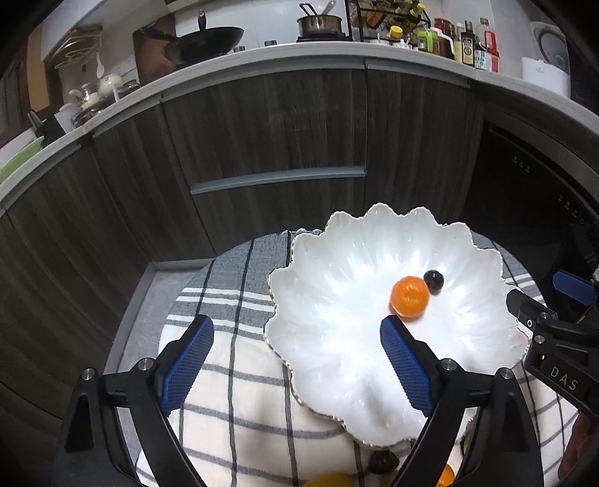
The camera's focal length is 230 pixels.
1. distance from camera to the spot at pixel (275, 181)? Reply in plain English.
The spot at pixel (275, 181) sits 69.2 cm from the camera.
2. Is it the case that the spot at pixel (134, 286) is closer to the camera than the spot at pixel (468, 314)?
no
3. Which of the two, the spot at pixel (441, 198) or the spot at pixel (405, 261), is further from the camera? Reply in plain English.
In this photo, of the spot at pixel (441, 198) and the spot at pixel (405, 261), the more distant one is the spot at pixel (441, 198).
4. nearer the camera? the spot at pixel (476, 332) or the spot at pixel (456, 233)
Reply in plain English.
In the comparison between the spot at pixel (476, 332) and the spot at pixel (456, 233), the closer to the camera is the spot at pixel (476, 332).
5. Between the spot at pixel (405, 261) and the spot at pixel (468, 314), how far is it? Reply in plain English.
The Euclidean distance from the spot at pixel (468, 314) to the spot at pixel (405, 261) measures 11.5 cm.
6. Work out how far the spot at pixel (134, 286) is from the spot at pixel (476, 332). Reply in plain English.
As the crow flies, the spot at pixel (134, 286) to the spot at pixel (476, 332) is 114.0 cm.
